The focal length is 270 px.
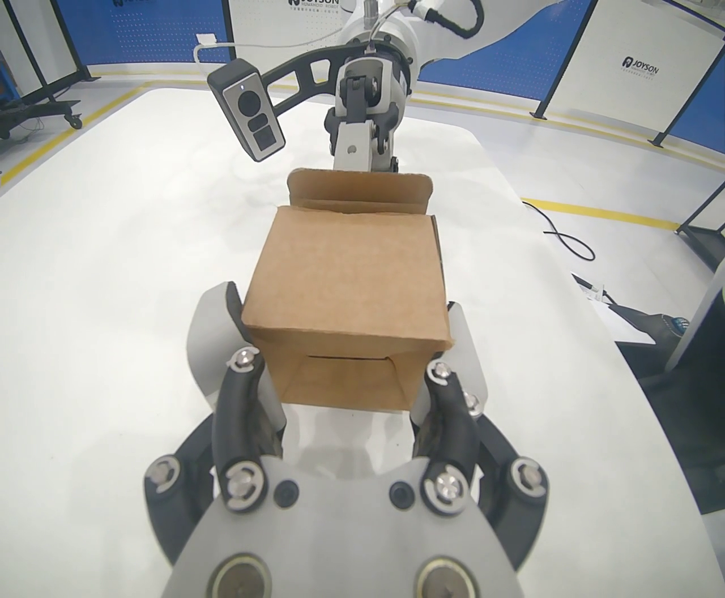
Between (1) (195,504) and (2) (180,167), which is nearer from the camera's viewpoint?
(1) (195,504)

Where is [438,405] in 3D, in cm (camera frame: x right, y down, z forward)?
(2.8, 3.1, 8.1)

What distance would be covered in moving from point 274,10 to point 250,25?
23.9 centimetres

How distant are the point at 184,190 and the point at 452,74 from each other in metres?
3.131

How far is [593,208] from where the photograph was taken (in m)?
1.566

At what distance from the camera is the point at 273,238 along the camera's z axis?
0.411 feet

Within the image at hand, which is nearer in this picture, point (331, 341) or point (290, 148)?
point (331, 341)

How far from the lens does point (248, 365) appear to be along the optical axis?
3.35 inches

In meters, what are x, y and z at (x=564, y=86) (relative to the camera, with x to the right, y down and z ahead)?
(2.086, -2.077, 2.368)

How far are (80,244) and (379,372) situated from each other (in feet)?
0.882

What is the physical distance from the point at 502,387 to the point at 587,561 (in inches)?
3.91

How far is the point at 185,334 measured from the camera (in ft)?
0.589

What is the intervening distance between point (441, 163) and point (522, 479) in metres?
0.423

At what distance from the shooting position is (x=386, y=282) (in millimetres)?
111

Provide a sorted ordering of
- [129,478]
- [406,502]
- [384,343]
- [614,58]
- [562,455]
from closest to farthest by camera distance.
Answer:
[406,502] → [384,343] → [129,478] → [562,455] → [614,58]

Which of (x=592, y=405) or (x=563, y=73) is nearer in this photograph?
(x=592, y=405)

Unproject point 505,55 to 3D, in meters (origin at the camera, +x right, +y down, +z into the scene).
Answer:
(1.412, -2.208, 2.228)

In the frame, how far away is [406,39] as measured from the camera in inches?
8.39

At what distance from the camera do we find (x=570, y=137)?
2297 millimetres

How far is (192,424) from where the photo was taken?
0.146m

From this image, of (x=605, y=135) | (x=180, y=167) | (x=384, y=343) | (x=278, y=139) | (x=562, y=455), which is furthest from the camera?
(x=605, y=135)

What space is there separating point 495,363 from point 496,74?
130.45 inches

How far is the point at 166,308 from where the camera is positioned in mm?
190
